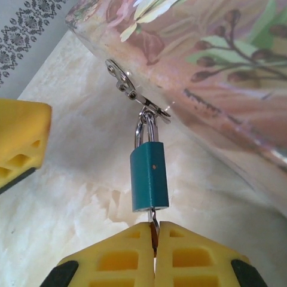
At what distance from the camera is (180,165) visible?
14.8 cm

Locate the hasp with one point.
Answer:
(134, 91)

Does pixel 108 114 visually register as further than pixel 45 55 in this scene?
No

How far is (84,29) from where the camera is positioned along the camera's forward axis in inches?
4.99

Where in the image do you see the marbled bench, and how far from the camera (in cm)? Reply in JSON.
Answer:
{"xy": [49, 197], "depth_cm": 23.1}

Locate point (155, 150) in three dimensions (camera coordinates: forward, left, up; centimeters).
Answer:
(8.9, -0.4, -0.3)

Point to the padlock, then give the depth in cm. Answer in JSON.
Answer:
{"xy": [150, 182], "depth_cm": 8.4}

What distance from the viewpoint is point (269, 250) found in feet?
0.310

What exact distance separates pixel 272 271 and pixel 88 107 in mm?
242

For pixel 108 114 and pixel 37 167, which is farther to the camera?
pixel 108 114

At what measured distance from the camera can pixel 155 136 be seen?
0.323 ft

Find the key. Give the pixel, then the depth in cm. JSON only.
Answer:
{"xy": [153, 230], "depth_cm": 8.2}

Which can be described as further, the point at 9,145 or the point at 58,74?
the point at 58,74

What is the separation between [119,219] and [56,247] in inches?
2.58

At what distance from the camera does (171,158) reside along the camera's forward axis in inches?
6.14

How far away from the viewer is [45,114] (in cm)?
12.1

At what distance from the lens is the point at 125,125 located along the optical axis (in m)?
0.211

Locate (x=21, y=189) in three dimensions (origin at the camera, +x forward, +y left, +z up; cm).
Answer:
(28.3, 14.6, -5.5)

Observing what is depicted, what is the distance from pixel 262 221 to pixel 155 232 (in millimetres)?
53

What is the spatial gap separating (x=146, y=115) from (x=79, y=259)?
0.059 meters

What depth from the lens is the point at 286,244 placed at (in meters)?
0.092

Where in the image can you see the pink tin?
(246, 72)
